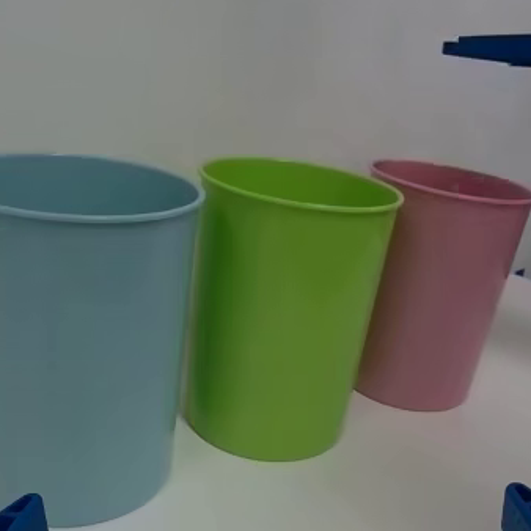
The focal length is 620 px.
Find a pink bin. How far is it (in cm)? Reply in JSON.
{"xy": [451, 252], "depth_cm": 53.0}
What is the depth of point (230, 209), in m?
0.440
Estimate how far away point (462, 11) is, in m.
0.723
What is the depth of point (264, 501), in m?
0.460
